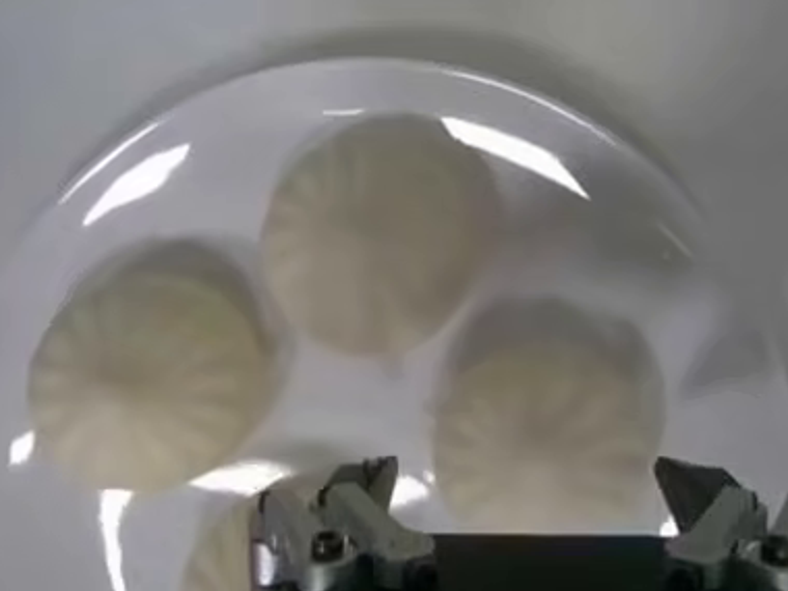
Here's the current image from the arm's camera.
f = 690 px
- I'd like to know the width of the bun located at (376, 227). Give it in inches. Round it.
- About 3 inches, judging by the image.
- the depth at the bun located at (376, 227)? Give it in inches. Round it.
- I'd estimate 9 inches.
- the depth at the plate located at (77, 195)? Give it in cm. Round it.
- Looks like 25 centimetres.
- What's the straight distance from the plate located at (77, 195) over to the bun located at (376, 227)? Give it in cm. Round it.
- About 12 centimetres apart.
